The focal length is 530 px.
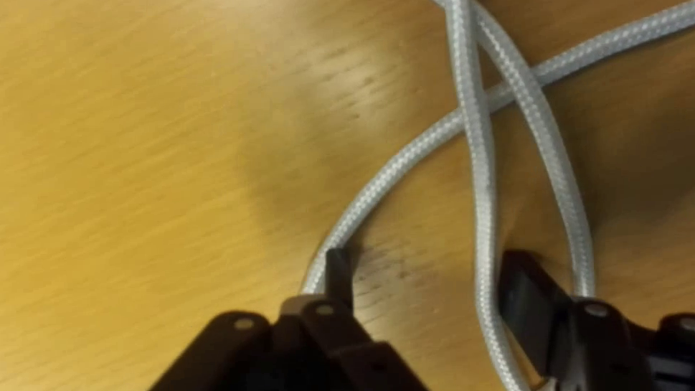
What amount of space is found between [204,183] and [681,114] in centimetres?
14.3

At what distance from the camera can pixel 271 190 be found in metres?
0.17

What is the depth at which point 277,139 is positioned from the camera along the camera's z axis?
16.3 centimetres

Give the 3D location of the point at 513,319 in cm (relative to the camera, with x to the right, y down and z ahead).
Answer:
(5.0, 3.7, 15.8)

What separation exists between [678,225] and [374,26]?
0.358 feet

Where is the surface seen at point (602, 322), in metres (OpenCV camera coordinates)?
(0.057, 0.029, 0.120)

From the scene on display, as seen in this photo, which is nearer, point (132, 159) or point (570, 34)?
point (570, 34)

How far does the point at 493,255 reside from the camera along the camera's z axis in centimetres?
16.7

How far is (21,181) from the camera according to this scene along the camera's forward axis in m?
0.17

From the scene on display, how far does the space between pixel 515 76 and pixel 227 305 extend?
0.393ft

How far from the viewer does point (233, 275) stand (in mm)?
179

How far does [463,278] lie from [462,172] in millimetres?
36

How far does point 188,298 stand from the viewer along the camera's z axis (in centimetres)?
18.4

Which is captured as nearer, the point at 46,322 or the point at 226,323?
the point at 226,323

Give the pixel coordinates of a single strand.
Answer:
(485, 221)

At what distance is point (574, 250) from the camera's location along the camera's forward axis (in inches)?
6.47

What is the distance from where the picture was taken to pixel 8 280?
0.618 feet
